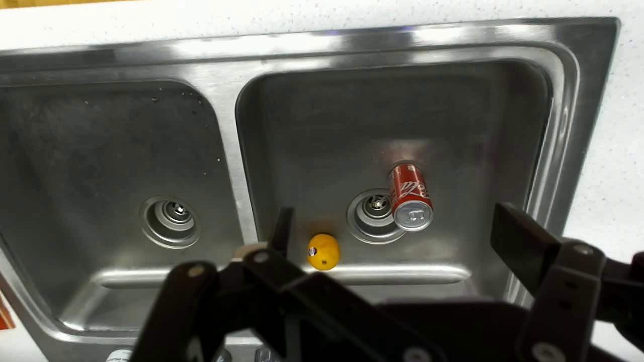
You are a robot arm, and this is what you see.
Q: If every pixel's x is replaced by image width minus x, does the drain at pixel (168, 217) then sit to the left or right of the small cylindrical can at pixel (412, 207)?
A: right
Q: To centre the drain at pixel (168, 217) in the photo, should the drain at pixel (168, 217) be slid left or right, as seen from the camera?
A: right
